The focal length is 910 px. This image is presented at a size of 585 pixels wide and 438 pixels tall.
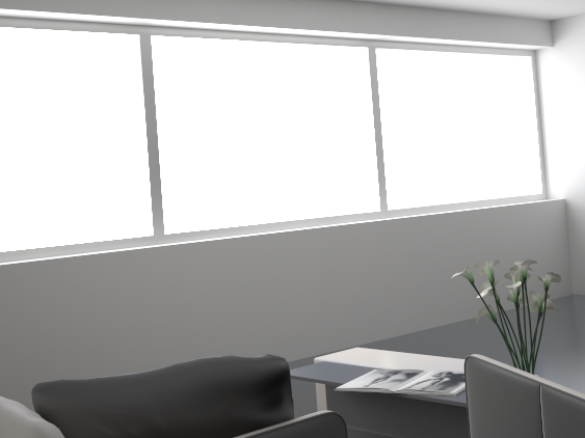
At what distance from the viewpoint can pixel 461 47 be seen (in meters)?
7.65

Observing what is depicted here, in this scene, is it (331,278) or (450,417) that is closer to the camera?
(450,417)

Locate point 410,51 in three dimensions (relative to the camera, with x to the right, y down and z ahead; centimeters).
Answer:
(97, -137, 736)

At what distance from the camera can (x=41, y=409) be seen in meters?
2.04

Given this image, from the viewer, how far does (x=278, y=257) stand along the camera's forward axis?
244 inches

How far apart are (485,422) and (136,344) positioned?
3390 millimetres

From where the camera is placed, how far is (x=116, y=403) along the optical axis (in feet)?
6.59

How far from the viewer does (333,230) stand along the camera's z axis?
6.49 meters

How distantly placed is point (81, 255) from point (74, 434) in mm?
3426

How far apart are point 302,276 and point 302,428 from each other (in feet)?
14.0

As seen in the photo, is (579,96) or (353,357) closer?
(353,357)

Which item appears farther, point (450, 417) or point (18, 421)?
point (450, 417)

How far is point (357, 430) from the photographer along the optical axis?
4.32 metres

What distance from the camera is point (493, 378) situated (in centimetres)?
244

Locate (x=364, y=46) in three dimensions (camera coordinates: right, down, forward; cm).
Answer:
(55, -134, 697)

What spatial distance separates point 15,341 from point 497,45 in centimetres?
471

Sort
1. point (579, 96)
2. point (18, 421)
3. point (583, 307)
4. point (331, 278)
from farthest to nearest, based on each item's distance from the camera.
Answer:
point (579, 96) → point (583, 307) → point (331, 278) → point (18, 421)

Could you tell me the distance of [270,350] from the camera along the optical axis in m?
6.15

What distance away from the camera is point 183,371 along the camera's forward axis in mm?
2006

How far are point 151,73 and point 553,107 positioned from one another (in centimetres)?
399

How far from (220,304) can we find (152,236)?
2.01 ft

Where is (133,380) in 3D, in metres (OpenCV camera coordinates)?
(-0.34, 0.34, 2.02)

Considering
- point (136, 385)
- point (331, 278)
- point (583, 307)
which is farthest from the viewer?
point (583, 307)
